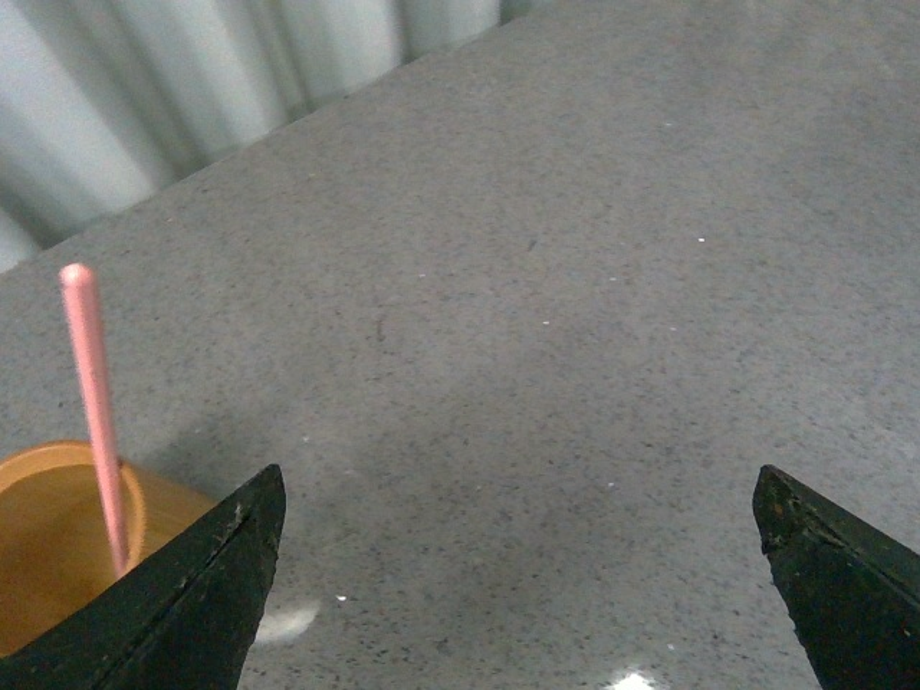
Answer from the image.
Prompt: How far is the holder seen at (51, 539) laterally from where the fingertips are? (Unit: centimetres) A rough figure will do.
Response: 19cm to the left to line up with the holder seen at (51, 539).

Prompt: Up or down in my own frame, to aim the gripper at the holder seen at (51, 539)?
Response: For pointing at the holder seen at (51, 539), the required vertical shift in the gripper frame is down.

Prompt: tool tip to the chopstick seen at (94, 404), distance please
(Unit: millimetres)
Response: My estimate: 148mm.

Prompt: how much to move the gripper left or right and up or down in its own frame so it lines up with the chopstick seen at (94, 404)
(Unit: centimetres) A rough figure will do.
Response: Aligning the claw with the chopstick seen at (94, 404) in the end effector's frame takes 12cm to the left and 4cm down.

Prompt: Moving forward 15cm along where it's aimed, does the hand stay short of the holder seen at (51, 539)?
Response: no

